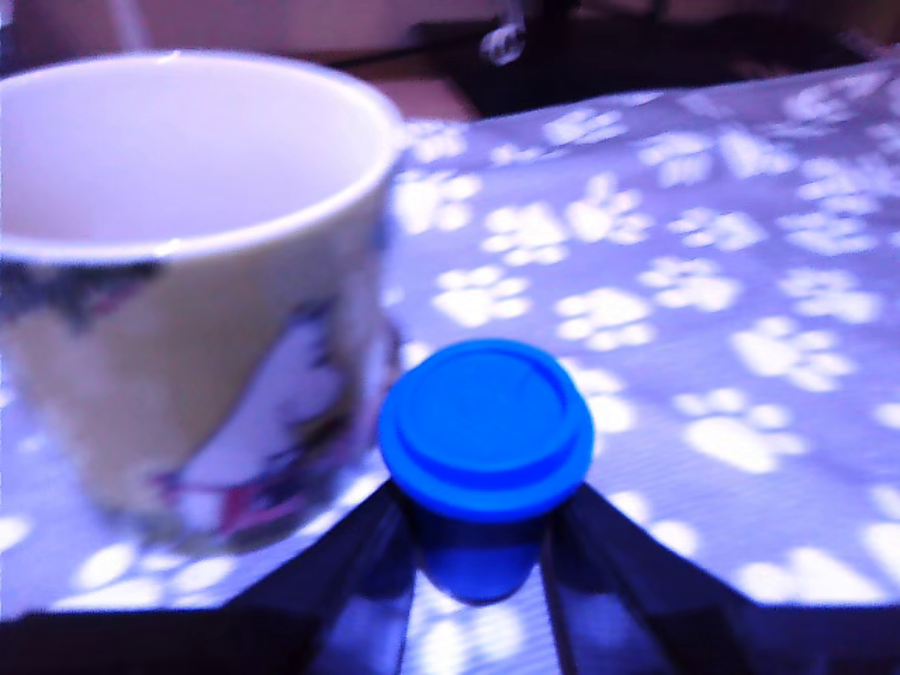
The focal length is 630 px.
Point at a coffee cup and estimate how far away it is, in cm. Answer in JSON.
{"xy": [182, 281], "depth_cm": 8.8}
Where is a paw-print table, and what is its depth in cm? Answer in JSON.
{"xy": [730, 281], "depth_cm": 22.6}
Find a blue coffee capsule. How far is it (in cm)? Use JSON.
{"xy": [485, 436], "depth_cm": 9.9}
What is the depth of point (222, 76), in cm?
14.4
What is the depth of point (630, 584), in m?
0.081
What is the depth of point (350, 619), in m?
0.081
